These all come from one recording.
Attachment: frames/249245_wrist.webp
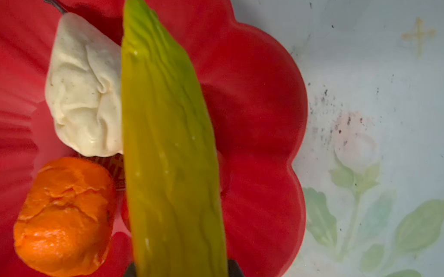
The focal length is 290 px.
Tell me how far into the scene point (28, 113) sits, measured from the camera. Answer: Approximately 19.6 cm.
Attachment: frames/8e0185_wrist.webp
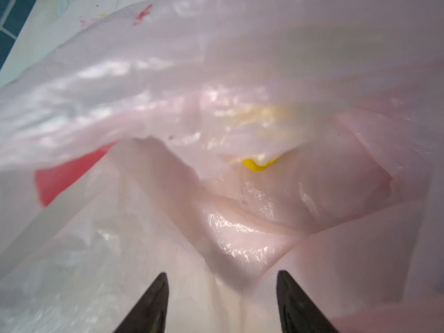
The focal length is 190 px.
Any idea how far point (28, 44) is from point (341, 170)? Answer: Approximately 57.2 cm.
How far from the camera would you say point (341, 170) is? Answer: Approximately 18.6 cm.
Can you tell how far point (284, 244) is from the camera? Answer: Approximately 18.2 cm.
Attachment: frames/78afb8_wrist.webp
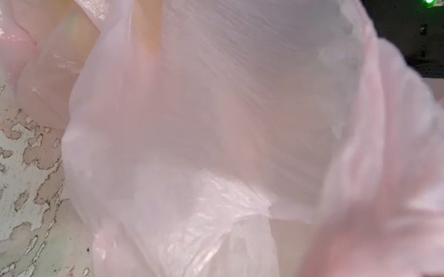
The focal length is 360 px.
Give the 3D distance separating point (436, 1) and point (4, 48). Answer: Approximately 25.8 cm.
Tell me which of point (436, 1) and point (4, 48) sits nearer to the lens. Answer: Point (436, 1).
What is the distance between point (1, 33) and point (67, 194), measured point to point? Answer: Approximately 12.3 cm.
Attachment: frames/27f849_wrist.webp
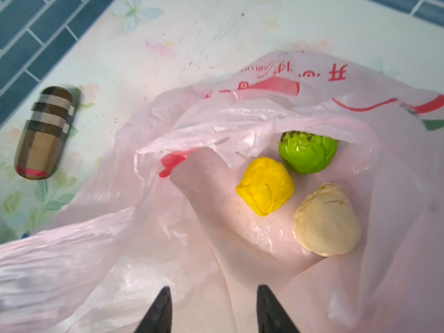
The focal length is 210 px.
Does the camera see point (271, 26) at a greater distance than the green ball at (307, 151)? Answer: Yes.
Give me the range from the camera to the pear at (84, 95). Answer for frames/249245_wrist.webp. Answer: Approximately 14.7 cm.
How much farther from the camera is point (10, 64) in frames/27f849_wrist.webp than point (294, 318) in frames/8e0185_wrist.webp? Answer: 32.2 cm.
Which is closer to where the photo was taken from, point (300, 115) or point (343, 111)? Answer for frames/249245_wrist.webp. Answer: Point (300, 115).
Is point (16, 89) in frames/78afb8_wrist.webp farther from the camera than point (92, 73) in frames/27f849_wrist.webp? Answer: No.
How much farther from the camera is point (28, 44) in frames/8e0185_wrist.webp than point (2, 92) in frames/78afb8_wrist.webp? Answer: 12.9 cm.
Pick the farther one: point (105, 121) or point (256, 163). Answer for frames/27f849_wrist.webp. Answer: Point (105, 121).
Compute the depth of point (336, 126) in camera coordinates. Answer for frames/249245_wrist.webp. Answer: Approximately 24.6 cm.
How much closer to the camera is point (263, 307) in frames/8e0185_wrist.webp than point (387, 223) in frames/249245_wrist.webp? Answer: 8.6 cm.
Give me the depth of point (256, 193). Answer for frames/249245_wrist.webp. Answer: Approximately 20.2 cm.
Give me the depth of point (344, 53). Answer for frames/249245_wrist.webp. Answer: Approximately 23.8 cm.
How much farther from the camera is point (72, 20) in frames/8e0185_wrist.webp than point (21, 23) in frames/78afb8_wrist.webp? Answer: 9.8 cm.
